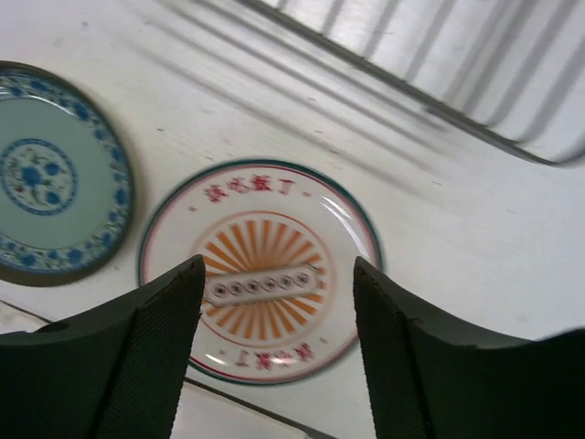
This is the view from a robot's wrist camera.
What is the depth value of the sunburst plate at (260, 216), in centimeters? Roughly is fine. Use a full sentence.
The sunburst plate at (260, 216) appears at a camera distance of 26 centimeters.
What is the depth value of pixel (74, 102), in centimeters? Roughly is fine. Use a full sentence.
Pixel (74, 102) appears at a camera distance of 23 centimeters.
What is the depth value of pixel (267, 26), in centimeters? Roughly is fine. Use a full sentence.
Pixel (267, 26) appears at a camera distance of 23 centimeters.
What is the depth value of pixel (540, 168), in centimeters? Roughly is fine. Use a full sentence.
Pixel (540, 168) appears at a camera distance of 27 centimeters.
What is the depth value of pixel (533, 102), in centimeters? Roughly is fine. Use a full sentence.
Pixel (533, 102) appears at a camera distance of 25 centimeters.
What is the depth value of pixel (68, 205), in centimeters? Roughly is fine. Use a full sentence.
Pixel (68, 205) appears at a camera distance of 26 centimeters.
